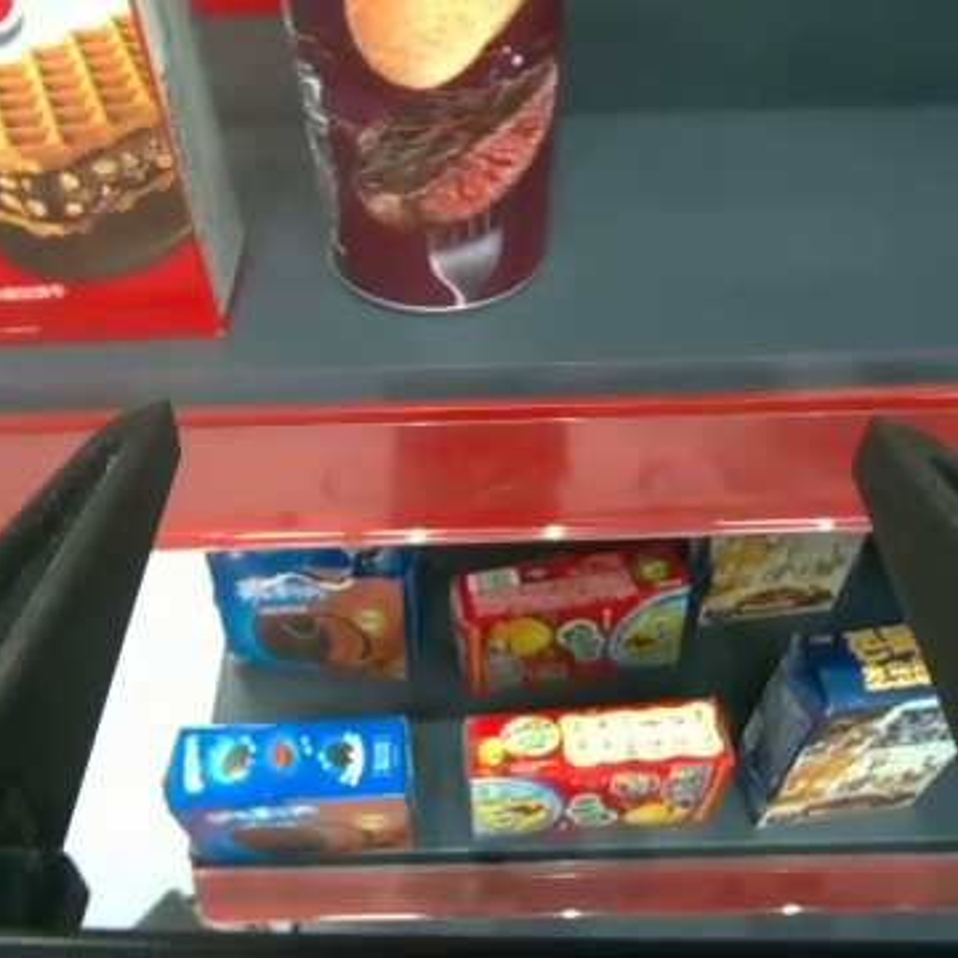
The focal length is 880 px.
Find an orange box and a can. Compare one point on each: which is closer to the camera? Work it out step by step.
Orange box: at (581, 770), depth ≈ 47.0 cm
Can: at (427, 70), depth ≈ 19.2 cm
Compare the depths: 19.2 < 47.0
Closer: can
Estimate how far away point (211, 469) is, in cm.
23.0
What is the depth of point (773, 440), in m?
0.23
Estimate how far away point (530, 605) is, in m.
0.54
